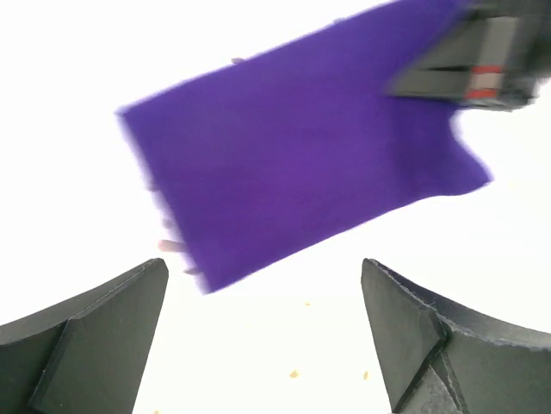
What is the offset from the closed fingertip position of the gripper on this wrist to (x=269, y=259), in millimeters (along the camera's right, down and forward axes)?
(-2, 19, 146)

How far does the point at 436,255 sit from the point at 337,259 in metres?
0.112

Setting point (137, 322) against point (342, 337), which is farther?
point (342, 337)

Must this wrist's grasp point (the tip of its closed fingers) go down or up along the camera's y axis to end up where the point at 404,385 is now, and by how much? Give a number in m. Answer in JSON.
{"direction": "down", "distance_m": 0.028}

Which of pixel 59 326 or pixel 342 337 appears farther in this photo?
pixel 342 337

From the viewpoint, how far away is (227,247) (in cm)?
28.5

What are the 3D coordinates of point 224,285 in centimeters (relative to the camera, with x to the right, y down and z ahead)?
(-4.9, 6.6, 29.2)

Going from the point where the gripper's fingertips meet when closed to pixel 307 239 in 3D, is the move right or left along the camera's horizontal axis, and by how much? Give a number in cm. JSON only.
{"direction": "right", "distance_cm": 3.2}

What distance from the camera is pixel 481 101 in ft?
0.743

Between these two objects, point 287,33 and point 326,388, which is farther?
point 326,388

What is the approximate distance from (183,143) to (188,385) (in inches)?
8.44

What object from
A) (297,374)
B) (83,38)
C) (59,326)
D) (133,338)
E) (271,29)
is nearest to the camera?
(59,326)

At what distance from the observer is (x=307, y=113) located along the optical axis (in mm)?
278

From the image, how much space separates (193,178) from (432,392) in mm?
229

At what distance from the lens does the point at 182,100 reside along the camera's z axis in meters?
0.262

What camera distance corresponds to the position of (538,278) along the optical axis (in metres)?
0.386

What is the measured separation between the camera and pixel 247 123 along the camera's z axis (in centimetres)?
27.1

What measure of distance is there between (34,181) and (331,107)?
24.6 cm

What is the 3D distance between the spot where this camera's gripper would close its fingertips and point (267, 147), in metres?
0.149

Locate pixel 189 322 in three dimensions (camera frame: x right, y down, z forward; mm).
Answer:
(-81, 100, 297)

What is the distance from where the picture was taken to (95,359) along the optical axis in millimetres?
90

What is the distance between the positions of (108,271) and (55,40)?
187mm

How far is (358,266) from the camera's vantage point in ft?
1.088

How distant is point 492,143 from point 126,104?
0.365 meters

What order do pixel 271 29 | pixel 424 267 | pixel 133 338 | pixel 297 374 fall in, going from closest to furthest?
pixel 133 338 < pixel 271 29 < pixel 297 374 < pixel 424 267

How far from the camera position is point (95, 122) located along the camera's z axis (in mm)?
269

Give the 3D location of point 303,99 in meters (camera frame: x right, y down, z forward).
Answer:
(0.018, -0.091, 0.276)
